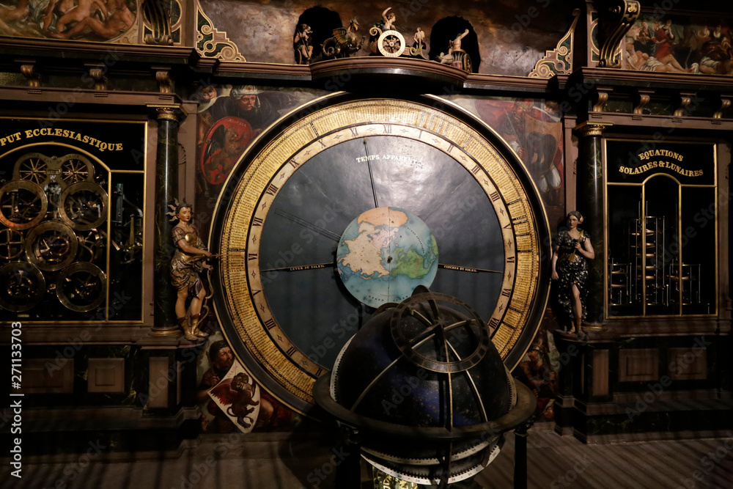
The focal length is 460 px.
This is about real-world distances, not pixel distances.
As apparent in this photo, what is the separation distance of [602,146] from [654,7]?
62.2 inches

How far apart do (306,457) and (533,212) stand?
326 centimetres

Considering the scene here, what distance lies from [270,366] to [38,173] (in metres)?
2.78

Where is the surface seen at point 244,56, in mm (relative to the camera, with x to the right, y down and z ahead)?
(-1217, -1878, 4559)

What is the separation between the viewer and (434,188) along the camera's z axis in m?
4.68

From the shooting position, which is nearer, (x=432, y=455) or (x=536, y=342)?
(x=432, y=455)

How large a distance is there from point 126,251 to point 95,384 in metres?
1.22

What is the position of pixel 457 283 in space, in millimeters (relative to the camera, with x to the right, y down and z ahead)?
(931, 396, 4664)

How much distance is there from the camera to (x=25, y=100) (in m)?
4.02

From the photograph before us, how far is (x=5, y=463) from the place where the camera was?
3861mm

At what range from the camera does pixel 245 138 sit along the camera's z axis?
14.6ft

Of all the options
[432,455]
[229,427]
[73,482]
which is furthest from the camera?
[229,427]

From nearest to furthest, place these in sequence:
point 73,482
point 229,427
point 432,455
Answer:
point 432,455, point 73,482, point 229,427

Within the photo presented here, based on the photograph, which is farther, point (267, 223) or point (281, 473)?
point (267, 223)

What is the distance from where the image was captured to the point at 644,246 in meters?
4.73

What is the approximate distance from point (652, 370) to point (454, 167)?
114 inches

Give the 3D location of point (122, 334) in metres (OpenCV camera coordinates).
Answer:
(-2.22, 0.82, 4.15)

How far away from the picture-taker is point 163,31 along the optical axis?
4.14 metres

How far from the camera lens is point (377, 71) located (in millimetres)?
4242

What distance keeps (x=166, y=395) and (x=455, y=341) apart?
2721mm

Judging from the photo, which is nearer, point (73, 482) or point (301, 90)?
point (73, 482)

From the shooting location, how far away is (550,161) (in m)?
4.76

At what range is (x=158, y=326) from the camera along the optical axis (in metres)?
4.12
